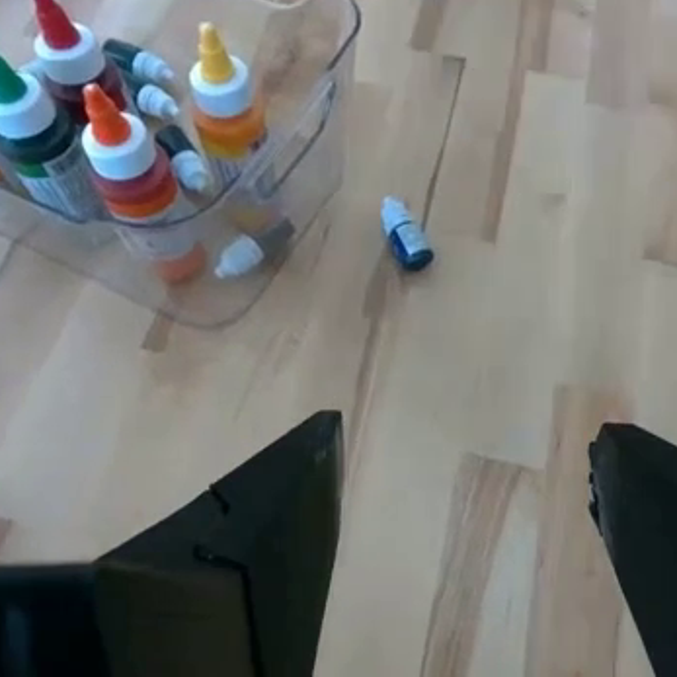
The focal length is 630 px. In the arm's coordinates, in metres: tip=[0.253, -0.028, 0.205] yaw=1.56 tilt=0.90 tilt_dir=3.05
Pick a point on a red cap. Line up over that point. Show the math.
Red cap: pixel (57, 30)
Going straight down, the gripper lands at: (394, 610)
Error right in the image ≈ -0.174 m
Error up in the image ≈ 0.236 m
Image right, in the arm's axes = (cos(yaw), sin(yaw)) = (cos(1.56), sin(1.56)) = (0.011, 1.000)
Image up, in the arm's axes = (-sin(yaw), cos(yaw)) = (-1.000, 0.011)
Move = error right * image right + error up * image up = -0.174 * (0.011, 1.000) + 0.236 * (-1.000, 0.011) = (-0.238, -0.171) m
Goal = tip + move = (0.253, -0.028) + (-0.238, -0.171) = (0.015, -0.199) m
Distance to move = sqrt((-0.238)^2 + (-0.171)^2) = 0.293 m
Lined up already (within 0.02 m)? 0.293 >= 0.02, so no
